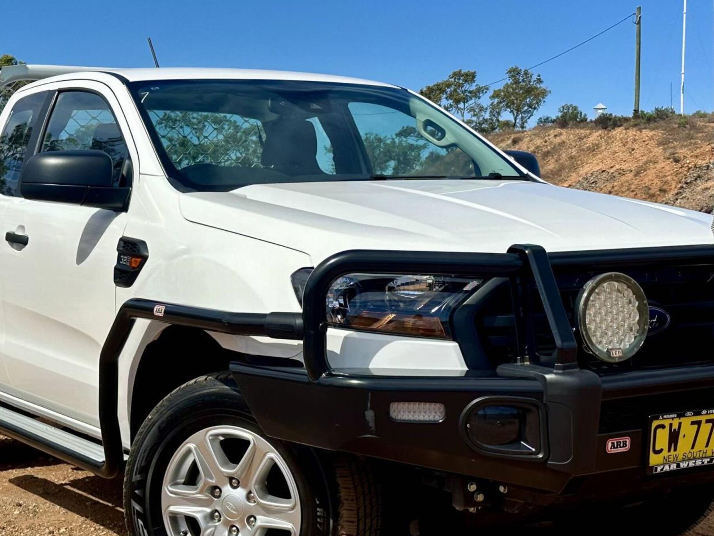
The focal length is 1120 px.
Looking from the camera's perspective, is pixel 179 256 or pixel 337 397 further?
pixel 179 256

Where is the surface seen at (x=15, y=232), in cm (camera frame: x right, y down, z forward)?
(-153, -16, 501)

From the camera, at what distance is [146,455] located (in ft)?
12.7

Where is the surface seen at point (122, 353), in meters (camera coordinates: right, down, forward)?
(-0.88, 0.32, 4.18)

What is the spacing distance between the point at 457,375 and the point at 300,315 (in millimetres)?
502

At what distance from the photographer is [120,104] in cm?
459

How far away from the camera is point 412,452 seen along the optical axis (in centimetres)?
323

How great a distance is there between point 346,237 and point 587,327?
77cm

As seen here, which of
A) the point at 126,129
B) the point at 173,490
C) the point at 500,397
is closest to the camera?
the point at 500,397

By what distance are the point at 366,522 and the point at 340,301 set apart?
703 millimetres

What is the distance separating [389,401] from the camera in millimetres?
3186

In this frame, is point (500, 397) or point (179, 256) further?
point (179, 256)

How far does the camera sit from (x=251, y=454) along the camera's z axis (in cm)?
358

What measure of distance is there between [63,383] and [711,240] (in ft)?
8.69

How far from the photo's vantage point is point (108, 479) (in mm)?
5418

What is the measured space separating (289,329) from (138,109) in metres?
1.58

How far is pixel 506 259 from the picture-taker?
10.6 feet

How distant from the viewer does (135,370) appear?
13.5 feet

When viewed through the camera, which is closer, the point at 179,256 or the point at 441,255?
the point at 441,255

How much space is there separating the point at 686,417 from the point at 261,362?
1.31 metres

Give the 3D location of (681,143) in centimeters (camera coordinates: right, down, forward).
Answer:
(946, -361, 3266)

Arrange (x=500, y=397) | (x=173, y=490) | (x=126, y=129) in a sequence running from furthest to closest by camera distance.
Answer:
(x=126, y=129)
(x=173, y=490)
(x=500, y=397)

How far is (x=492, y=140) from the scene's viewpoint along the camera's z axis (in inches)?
1753
